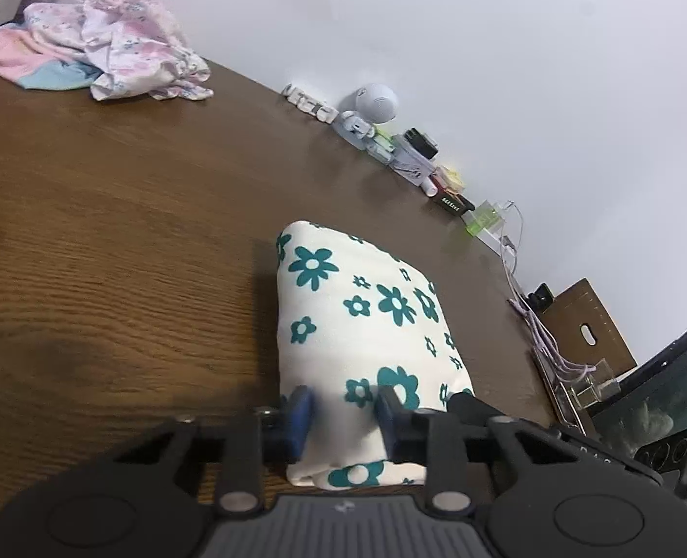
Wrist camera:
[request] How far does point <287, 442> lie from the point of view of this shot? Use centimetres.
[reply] 9 cm
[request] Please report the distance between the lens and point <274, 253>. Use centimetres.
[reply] 28 cm
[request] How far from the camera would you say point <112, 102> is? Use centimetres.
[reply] 26 cm
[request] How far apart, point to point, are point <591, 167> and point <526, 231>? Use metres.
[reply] 0.35 m
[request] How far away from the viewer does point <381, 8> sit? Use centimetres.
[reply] 53 cm
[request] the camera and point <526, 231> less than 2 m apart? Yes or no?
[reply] yes
